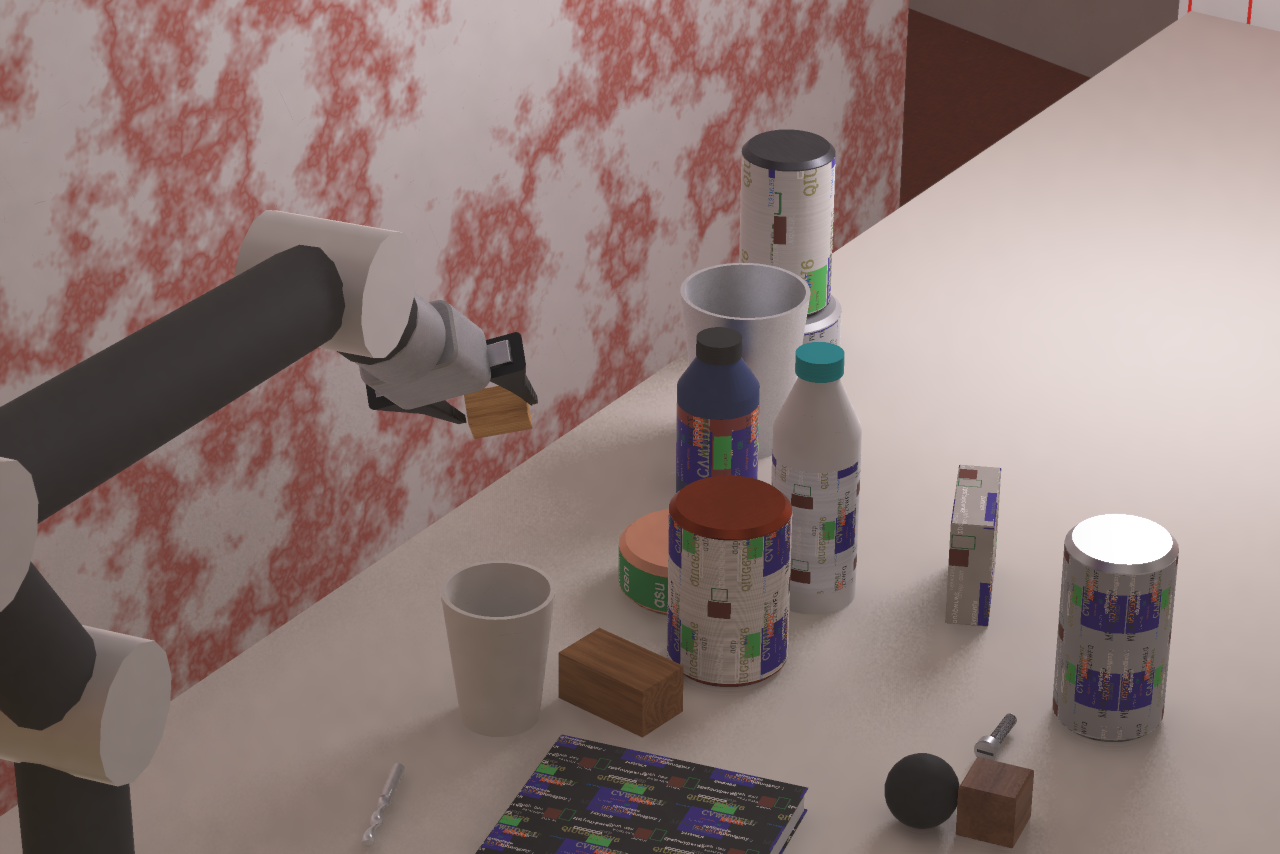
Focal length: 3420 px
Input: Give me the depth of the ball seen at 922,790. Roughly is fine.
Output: ~1.9 meters.
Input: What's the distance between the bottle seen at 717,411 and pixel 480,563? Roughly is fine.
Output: ~0.3 meters.
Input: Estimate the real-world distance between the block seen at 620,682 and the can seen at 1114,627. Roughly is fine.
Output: ~0.3 meters.
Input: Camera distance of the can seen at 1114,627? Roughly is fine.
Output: ~2.0 meters.
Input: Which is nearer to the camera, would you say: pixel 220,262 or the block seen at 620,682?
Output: The block seen at 620,682.
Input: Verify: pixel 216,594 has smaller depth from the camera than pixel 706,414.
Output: No.
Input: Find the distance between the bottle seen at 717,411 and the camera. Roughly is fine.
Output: ~2.2 meters.
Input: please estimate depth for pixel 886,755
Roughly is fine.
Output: ~2.0 meters.
